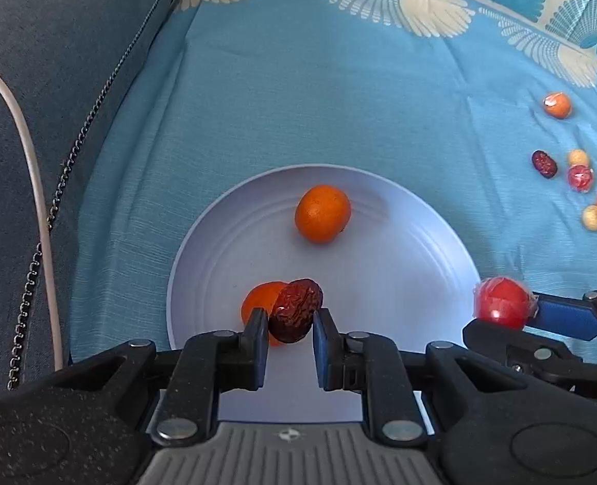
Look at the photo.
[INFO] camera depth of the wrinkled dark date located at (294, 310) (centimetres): 14.7
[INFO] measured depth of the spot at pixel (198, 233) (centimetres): 22.6
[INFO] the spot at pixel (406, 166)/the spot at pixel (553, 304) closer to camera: spot at pixel (553, 304)
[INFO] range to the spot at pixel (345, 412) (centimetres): 20.9
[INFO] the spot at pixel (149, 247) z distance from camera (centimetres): 22.4
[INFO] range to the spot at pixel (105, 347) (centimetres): 18.7
